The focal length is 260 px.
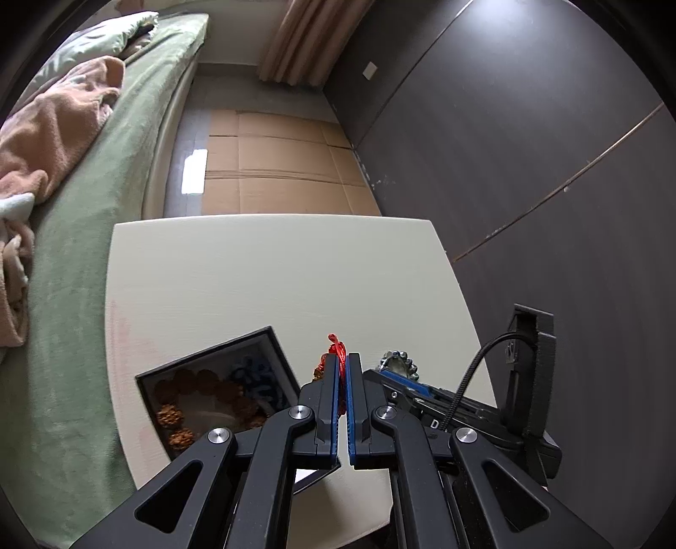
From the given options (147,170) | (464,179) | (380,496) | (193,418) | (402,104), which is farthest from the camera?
(402,104)

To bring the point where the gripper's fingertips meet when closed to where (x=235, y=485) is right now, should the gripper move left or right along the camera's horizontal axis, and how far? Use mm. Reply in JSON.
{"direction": "left", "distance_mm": 30}

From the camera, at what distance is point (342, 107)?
1.163m

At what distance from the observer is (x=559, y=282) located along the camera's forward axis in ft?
1.508

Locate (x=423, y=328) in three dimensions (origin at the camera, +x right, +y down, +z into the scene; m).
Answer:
(0.101, 0.043, 0.304)

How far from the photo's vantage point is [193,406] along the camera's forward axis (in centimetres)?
14.6

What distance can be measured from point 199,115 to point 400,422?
1314mm

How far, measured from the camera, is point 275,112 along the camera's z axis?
1.036 meters

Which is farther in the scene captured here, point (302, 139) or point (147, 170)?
point (302, 139)

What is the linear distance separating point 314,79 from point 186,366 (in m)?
1.673

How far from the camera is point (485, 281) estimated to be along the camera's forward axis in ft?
2.158

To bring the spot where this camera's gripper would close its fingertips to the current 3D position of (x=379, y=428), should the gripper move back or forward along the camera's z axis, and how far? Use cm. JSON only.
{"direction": "back", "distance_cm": 5.8}

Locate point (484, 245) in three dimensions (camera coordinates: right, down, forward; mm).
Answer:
(407, -135, 646)

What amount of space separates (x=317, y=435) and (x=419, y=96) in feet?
3.474

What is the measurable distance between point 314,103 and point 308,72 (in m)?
0.225

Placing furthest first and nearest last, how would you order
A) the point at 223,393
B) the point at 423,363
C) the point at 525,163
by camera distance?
the point at 525,163 > the point at 423,363 > the point at 223,393

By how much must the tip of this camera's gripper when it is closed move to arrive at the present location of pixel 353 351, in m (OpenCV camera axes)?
(0.014, 0.024, 0.125)

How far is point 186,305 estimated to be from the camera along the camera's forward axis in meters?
0.201

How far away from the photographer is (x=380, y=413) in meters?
0.076

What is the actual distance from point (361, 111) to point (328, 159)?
325 millimetres

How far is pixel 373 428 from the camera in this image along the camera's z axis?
0.074 meters

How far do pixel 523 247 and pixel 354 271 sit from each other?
0.526 metres

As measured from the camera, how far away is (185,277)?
209 millimetres

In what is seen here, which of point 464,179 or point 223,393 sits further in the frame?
point 464,179

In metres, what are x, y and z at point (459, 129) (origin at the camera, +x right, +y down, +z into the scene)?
(0.373, -0.515, 0.633)

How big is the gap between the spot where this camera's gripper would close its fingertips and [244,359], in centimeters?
9.8
